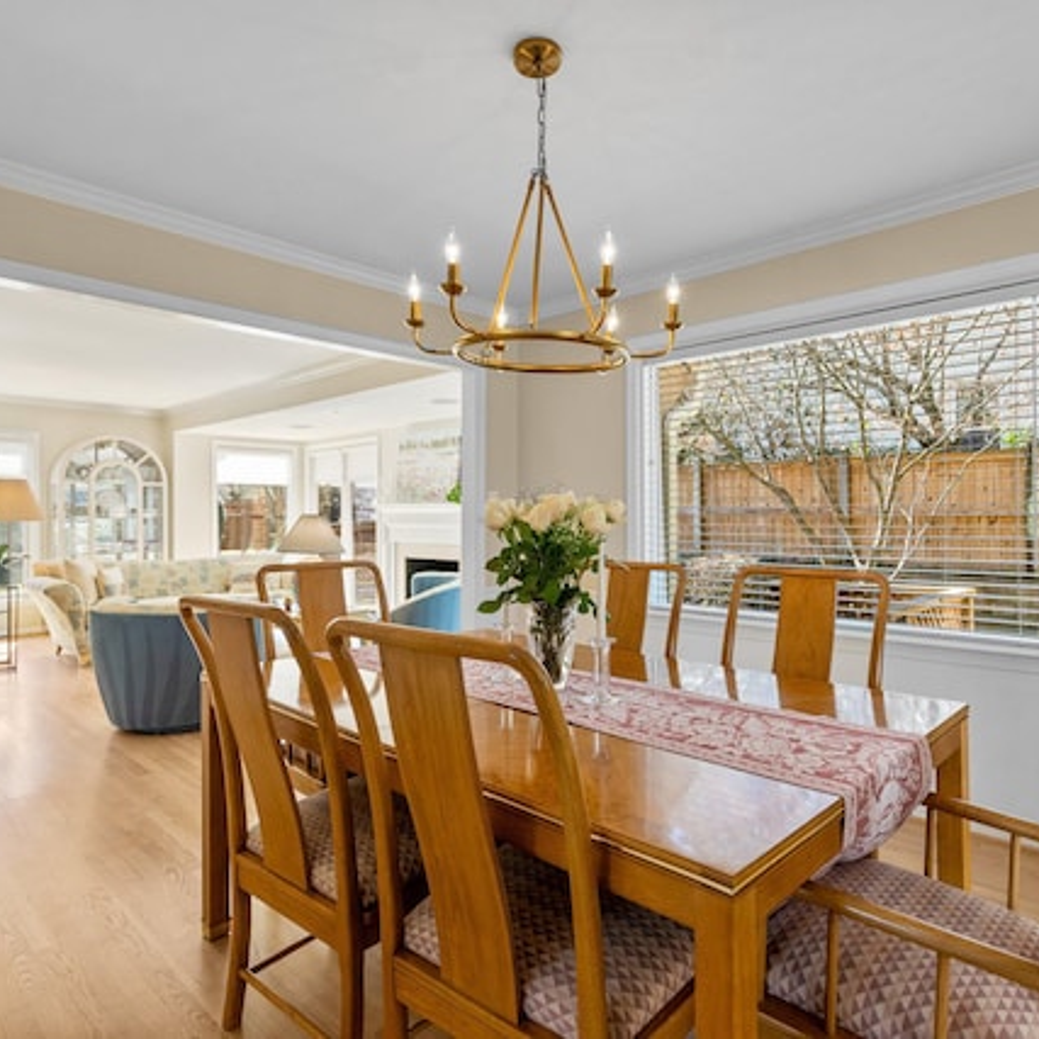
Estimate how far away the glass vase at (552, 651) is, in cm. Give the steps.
Opposite edges: (557, 607), (555, 685)
True span ≈ 19.1 cm
Span in pixels = √((557 - 555)² + (685 - 607)²) = 78 px
Focal length ≈ 750 px
Depth = focal length · true span / span in pixels = 750 · 19.1 / 78 = 183.7 cm
